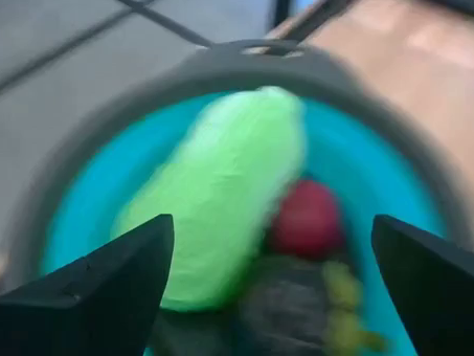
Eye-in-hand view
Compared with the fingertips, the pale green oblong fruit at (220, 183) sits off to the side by 2 cm left.
